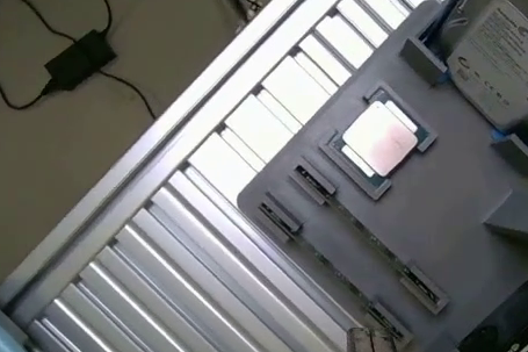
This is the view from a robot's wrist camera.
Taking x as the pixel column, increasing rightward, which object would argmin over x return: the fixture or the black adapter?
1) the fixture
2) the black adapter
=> 2)
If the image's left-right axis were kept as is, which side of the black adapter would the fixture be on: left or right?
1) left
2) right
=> 2)
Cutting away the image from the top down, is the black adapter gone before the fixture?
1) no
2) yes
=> 2)
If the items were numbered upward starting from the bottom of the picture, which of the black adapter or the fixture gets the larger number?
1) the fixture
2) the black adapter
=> 2)
